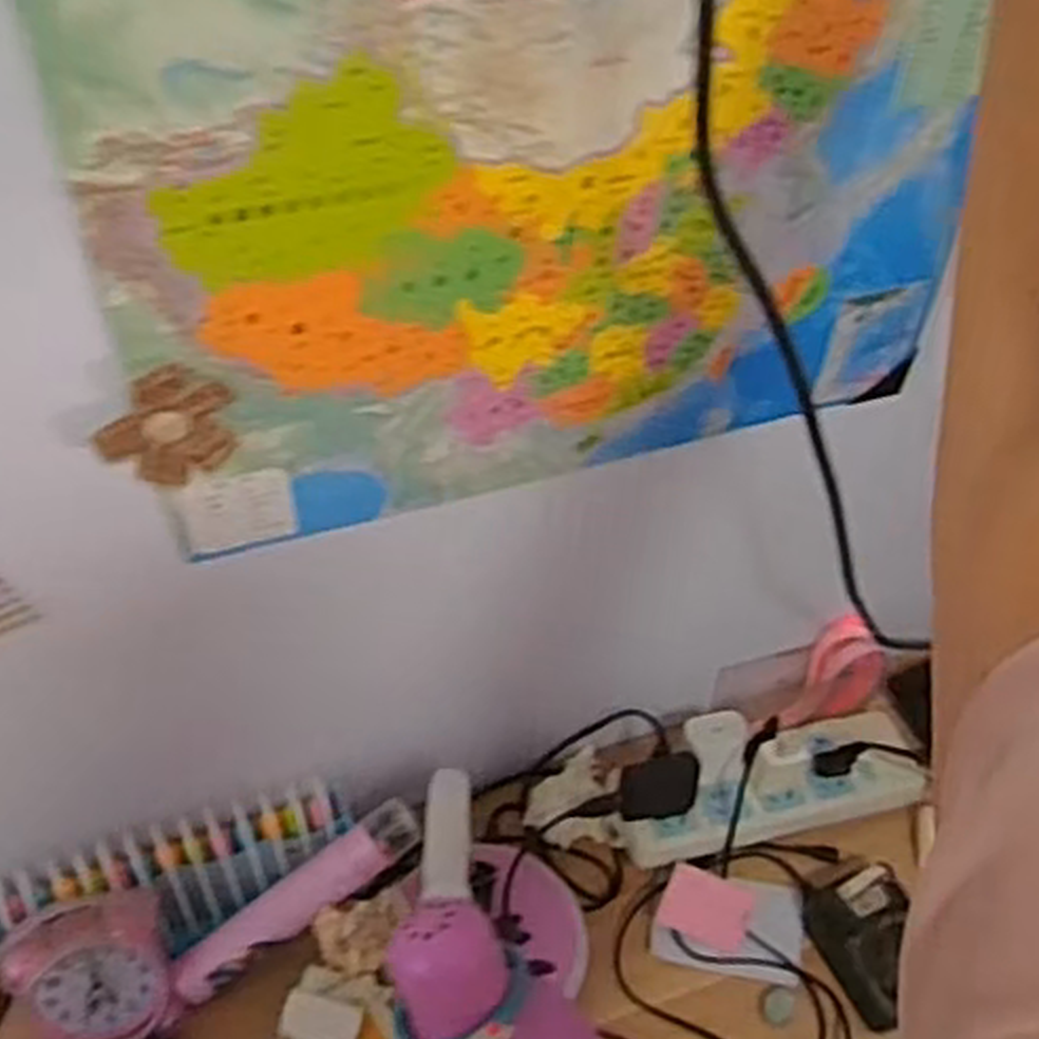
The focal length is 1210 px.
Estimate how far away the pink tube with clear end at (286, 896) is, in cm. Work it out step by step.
Edges: (176, 992), (414, 815)
Actual size: about 19.3 cm
Apparent size = sqrt((414 - 176)^2 + (992 - 815)^2) = 297 px
Distance = focal length * actual size / apparent size = 1210 * 19.3 / 297 = 78.6 cm
